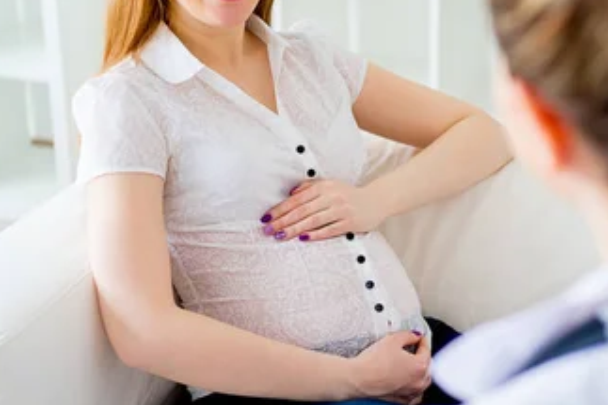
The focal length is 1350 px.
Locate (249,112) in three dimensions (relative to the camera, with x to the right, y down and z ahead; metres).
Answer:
(-0.07, -0.11, 1.70)

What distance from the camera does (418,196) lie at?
5.93ft

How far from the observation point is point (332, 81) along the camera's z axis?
1.82 metres

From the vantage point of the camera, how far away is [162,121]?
163 centimetres

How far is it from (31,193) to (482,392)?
2.67 m

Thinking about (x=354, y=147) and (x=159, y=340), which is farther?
(x=354, y=147)

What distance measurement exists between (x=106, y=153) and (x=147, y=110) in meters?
0.09

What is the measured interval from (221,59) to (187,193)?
192 millimetres

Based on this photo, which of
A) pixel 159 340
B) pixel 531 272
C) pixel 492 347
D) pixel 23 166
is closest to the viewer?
pixel 492 347

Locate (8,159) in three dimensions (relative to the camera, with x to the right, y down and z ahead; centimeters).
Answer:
(-76, -11, 353)

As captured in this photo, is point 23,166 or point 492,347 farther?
point 23,166

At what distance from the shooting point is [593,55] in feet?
2.13

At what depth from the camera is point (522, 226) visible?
71.5 inches

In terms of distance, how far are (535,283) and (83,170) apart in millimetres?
620

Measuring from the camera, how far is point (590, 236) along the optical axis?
1781 millimetres

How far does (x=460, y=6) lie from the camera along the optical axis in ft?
9.59

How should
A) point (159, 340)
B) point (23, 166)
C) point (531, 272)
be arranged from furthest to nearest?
point (23, 166), point (531, 272), point (159, 340)

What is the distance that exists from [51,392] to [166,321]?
15 cm

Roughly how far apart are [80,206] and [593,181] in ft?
3.60

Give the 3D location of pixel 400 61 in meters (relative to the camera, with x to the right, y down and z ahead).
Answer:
(0.23, -0.34, 3.20)

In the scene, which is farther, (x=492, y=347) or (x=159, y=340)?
(x=159, y=340)

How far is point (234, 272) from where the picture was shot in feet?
5.44

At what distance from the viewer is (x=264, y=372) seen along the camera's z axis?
154 cm
